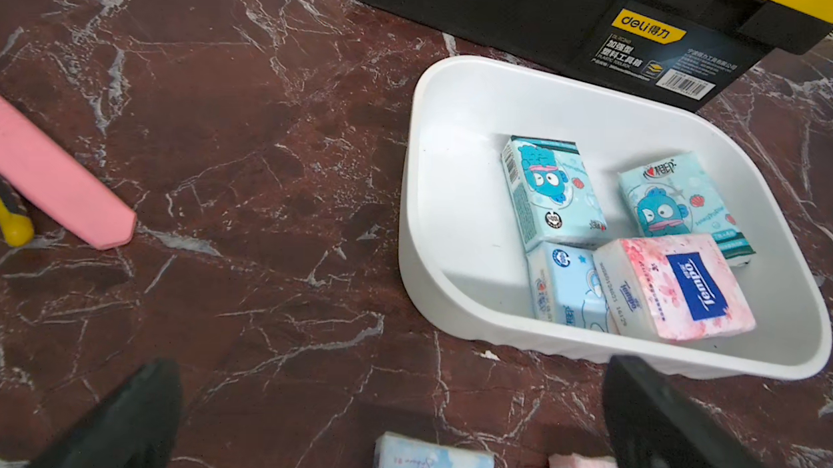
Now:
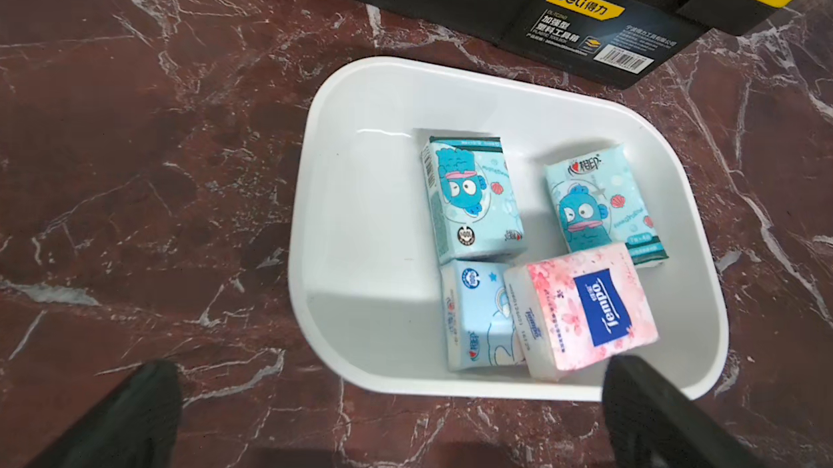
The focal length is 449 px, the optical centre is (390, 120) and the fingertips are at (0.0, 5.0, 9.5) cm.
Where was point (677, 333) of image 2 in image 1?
[772, 326]
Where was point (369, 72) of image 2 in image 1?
[459, 68]
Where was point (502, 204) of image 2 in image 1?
[584, 197]
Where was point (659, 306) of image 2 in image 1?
[752, 297]
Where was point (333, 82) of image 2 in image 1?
[428, 75]
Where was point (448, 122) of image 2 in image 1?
[526, 128]
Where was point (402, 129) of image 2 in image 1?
[483, 132]
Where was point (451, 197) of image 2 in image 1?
[536, 186]
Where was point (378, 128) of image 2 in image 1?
[462, 129]
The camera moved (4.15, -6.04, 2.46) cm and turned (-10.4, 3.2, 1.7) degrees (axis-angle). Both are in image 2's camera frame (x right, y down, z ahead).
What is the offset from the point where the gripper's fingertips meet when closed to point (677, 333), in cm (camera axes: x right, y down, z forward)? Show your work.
Match in image 1: (772, 326)
Lens distortion: small
Corrected for the turn = (772, 326) rotated by (10.4, -3.2, -1.7) degrees = (714, 218)
Parallax in y = 218 - 333 = -115 px
Pixels from centre = 218 - 120 = 98 px
Depth = (focal length * move down - pixels from centre * move ahead) / parallax = (449 * (-6.04) - 98 * 2.46) / (-115) = (-2711.96 - 241.08) / (-115) = -2953.04 / (-115) = 25.7 cm
Right of the camera ~ 16.5 cm
Down from the camera ~ 11.4 cm
Offset = (right, down, depth) - fingertips = (16.5, 11.4, 25.7) - (0.0, 5.0, 9.5) = (16.5, 6.4, 16.2) cm
Between the fingers? no
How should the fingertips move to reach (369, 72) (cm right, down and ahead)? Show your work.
Match in image 1: (459, 68)
Lens distortion: small
Corrected for the turn = (459, 68) rotated by (10.4, -3.2, -1.7) degrees = (433, -18)
Parallax in y = -18 - 72 = -90 px
Pixels from centre = -18 - 120 = -138 px
Depth = (focal length * move down - pixels from centre * move ahead) / parallax = (449 * (-6.04) - (-138) * 2.46) / (-90) = (-2711.96 - (-339.48)) / (-90) = -2372.48 / (-90) = 26.4 cm
Right of the camera = (x - centre x) * depth / focal length = (369 - 390) * 26.4 / 449 = -1.2 cm
Down from the camera = (y - centre y) * depth / focal length = (72 - 120) * 26.4 / 449 = -2.8 cm
Offset = (right, down, depth) - fingertips = (-1.2, -2.8, 26.4) - (0.0, 5.0, 9.5) = (-1.2, -7.8, 16.9) cm
Between the fingers? no
